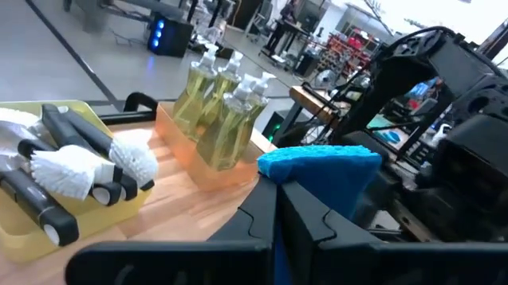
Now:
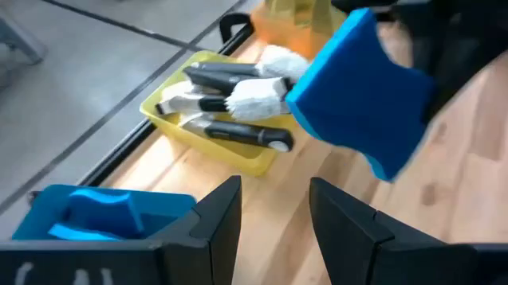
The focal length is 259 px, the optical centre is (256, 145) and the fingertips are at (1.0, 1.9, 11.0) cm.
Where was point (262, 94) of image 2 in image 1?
[78, 168]
